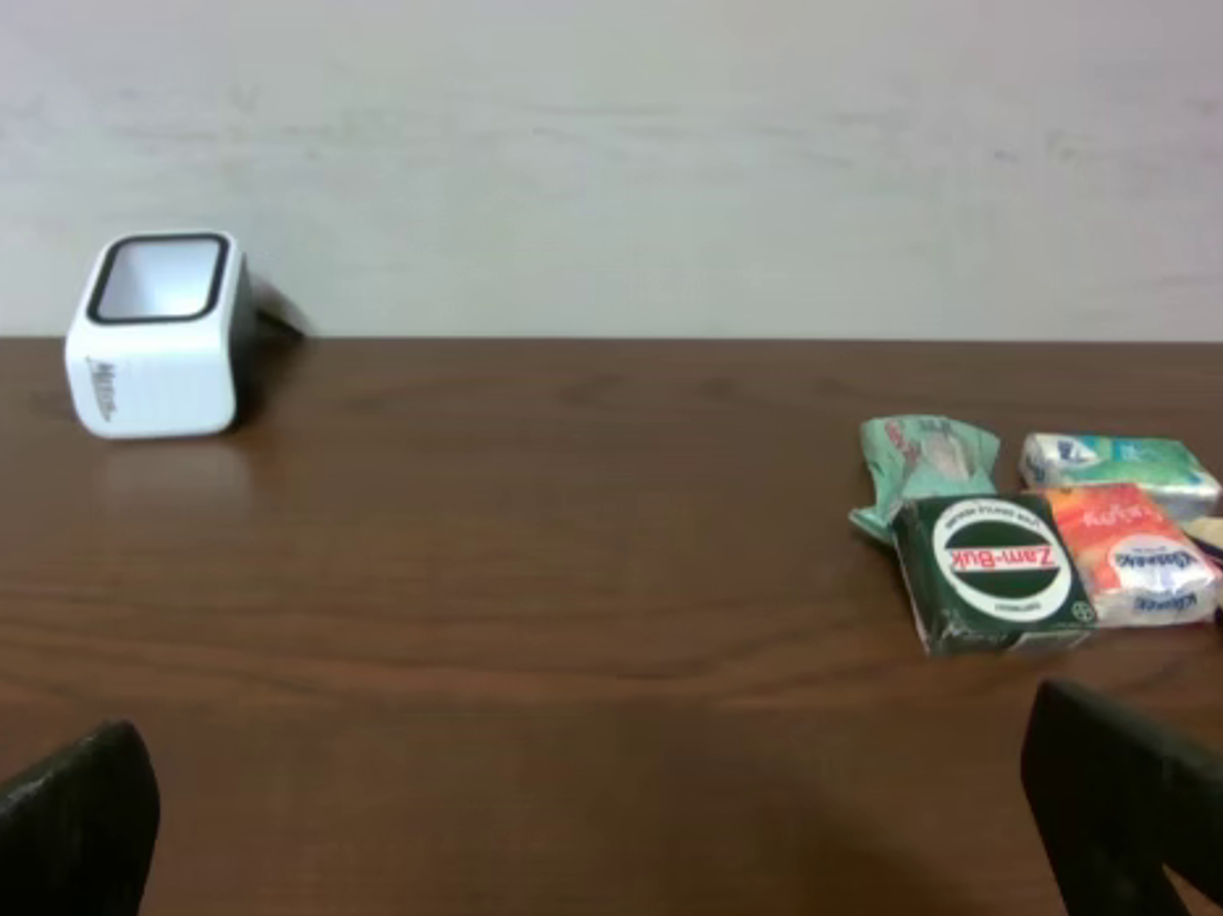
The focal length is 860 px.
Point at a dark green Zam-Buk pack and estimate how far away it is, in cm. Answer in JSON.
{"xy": [985, 560], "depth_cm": 34.3}
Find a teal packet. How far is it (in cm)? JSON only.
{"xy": [927, 450], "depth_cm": 42.1}
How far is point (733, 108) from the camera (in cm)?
53.2
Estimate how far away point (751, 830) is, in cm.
27.5
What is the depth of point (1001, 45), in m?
0.513
